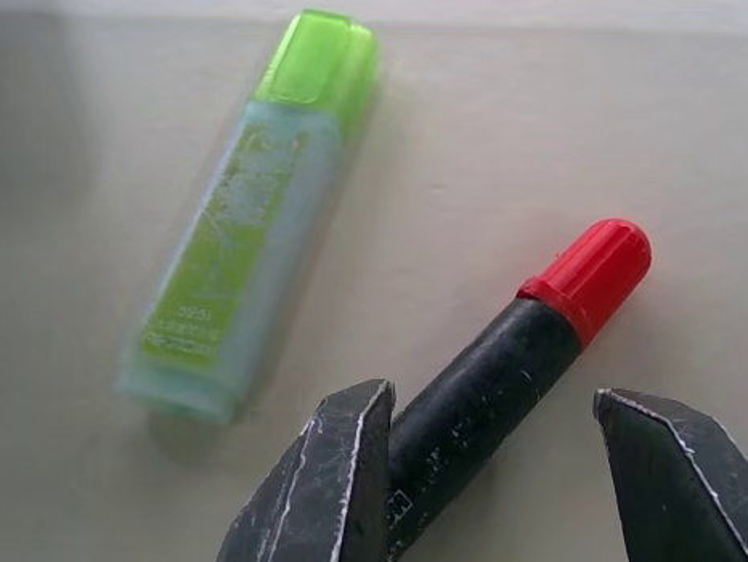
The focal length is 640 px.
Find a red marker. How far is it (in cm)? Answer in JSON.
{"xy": [447, 434], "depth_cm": 11.8}
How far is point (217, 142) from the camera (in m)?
0.164
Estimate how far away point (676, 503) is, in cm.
7.2
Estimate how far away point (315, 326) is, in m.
0.140
